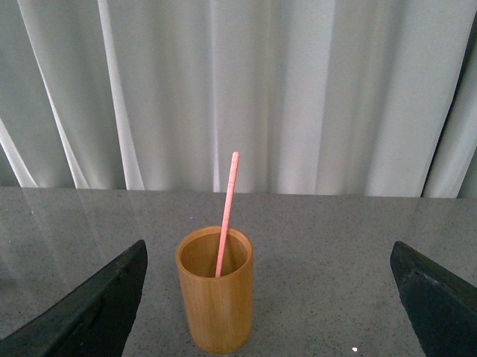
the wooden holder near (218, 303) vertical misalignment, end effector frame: Down: 185 mm.
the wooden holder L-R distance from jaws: Left: 29 mm.
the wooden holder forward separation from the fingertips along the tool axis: 121 mm.
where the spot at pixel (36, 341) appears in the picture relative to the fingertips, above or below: Below.
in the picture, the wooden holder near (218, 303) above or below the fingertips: Below.
